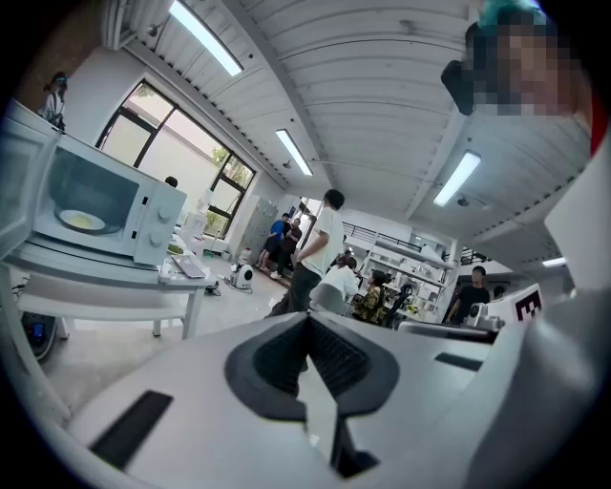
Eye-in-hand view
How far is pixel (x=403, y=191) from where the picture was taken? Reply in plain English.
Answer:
The depth is 2.28 m.
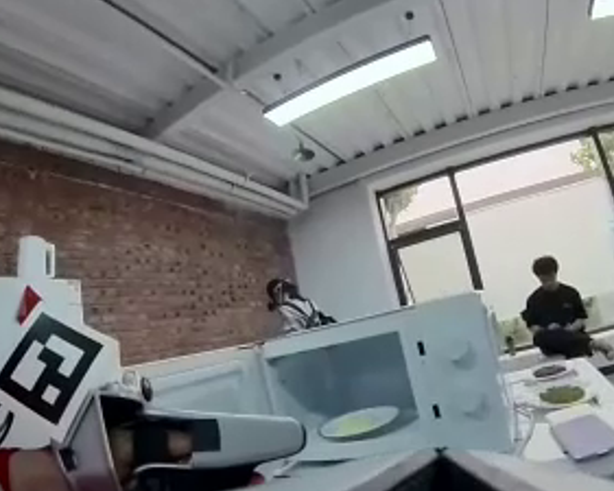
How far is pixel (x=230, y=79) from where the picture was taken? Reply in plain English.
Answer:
The depth is 2.07 m.
